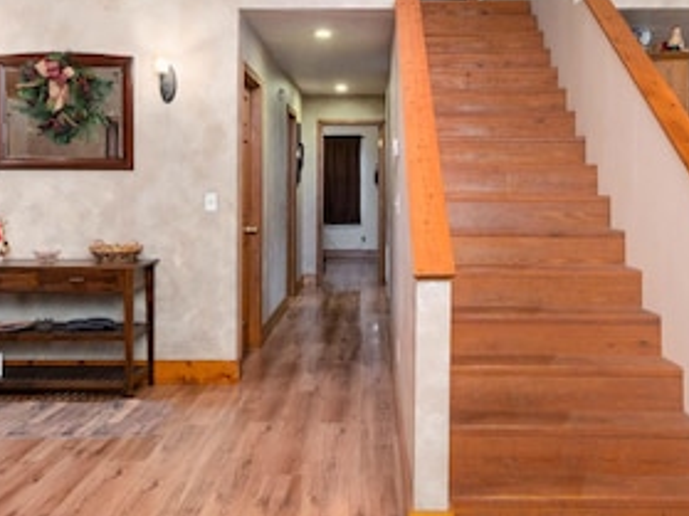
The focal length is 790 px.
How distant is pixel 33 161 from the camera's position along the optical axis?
4.97 m

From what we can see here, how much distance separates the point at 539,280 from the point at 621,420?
83 cm

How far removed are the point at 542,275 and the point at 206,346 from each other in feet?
7.50

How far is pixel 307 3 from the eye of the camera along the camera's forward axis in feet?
15.9

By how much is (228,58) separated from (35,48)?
122 centimetres

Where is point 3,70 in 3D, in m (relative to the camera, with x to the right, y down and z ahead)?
(-2.15, -1.20, 4.93)

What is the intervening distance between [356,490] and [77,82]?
3.07 meters

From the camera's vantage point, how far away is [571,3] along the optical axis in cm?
472

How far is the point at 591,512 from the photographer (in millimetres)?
2883

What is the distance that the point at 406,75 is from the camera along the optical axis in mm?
3716

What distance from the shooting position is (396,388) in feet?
14.6

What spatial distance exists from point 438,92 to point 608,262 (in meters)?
1.71

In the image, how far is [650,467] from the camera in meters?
3.09

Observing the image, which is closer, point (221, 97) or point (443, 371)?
point (443, 371)

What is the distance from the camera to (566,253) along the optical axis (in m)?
4.07

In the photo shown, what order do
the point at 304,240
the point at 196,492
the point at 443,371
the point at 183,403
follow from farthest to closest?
the point at 304,240 > the point at 183,403 > the point at 196,492 > the point at 443,371

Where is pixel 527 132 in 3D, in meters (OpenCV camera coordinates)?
(1.15, -0.80, 4.87)

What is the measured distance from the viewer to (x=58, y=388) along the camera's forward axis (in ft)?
15.8

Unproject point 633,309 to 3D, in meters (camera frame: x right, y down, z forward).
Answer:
(1.37, 0.23, 3.75)

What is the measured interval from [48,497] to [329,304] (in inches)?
193

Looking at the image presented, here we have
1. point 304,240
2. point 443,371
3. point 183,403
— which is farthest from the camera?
point 304,240

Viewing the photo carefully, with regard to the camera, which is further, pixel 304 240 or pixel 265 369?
pixel 304 240

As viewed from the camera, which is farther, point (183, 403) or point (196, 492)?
point (183, 403)
